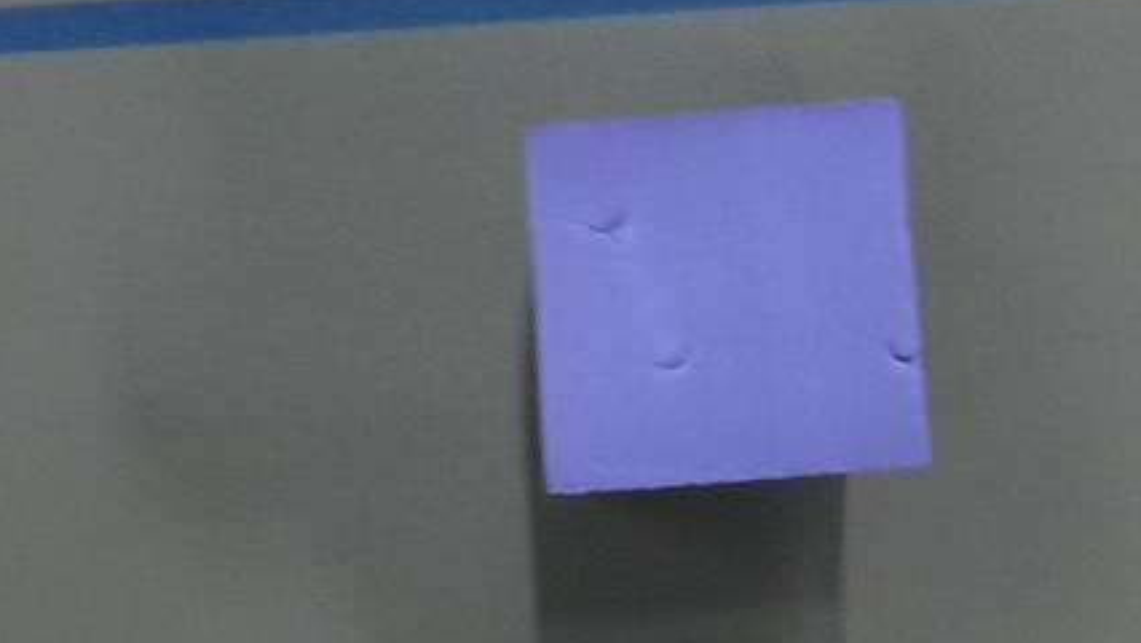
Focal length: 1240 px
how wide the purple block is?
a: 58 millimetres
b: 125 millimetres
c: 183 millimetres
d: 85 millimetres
a

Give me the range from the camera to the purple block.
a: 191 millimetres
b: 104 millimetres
a

